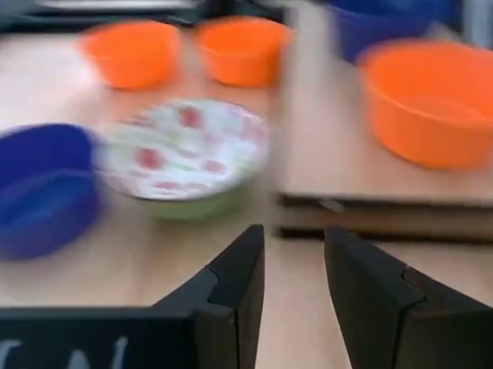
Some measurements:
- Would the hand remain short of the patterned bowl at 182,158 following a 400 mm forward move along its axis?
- No
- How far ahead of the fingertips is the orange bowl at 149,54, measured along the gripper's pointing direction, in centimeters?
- 32.0 cm
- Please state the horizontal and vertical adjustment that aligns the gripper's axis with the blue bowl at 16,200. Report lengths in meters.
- 0.221 m to the left; 0.055 m down
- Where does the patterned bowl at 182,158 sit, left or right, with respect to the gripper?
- Left
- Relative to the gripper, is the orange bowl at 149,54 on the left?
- Yes
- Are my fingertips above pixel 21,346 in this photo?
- Yes
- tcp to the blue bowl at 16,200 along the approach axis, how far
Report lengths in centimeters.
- 16.5 cm
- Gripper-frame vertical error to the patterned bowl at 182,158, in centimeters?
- 2.5 cm down
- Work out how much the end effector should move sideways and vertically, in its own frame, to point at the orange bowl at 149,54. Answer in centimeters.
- 14.4 cm to the left; 6.2 cm up
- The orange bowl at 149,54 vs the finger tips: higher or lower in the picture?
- Higher
